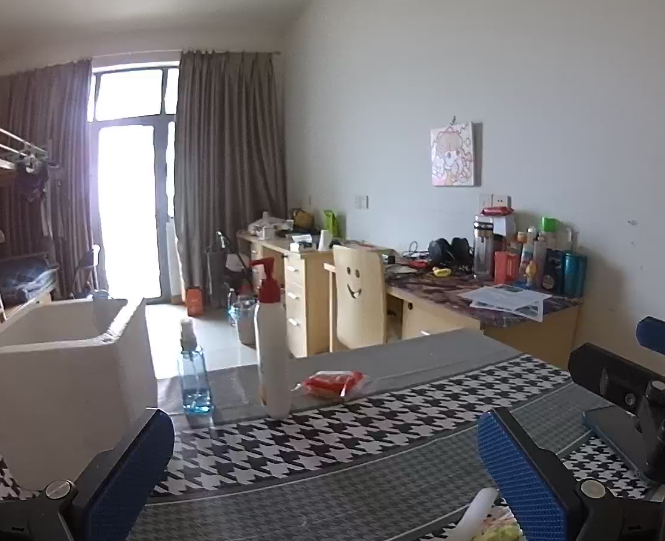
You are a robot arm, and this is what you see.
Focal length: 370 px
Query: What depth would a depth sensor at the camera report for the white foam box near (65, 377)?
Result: 23.5 cm
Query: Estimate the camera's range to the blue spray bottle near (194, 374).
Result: 42.6 cm
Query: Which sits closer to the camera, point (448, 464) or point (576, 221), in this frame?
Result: point (448, 464)
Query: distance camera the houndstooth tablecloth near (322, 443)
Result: 37.9 cm
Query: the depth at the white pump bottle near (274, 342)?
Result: 41.5 cm
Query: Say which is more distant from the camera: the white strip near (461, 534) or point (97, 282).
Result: point (97, 282)
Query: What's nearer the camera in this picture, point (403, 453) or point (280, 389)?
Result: point (403, 453)
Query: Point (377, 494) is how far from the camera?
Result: 29.6 cm
